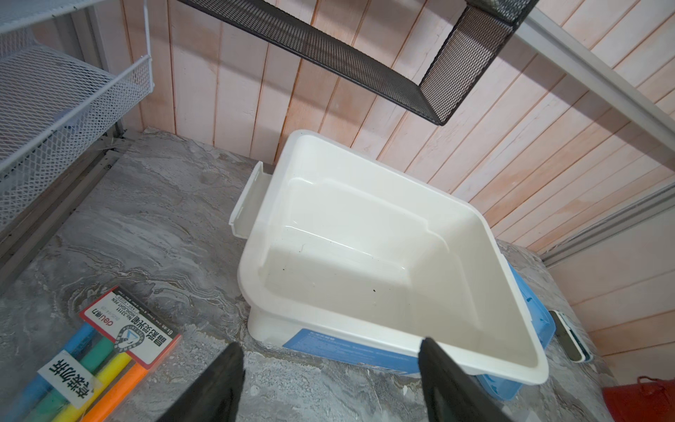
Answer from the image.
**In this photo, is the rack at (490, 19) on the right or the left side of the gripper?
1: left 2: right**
2

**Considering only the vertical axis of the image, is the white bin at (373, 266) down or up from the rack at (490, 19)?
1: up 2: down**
2

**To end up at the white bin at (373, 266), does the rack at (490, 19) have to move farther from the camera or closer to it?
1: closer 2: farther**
2

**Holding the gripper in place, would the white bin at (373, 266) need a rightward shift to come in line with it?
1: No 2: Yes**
1

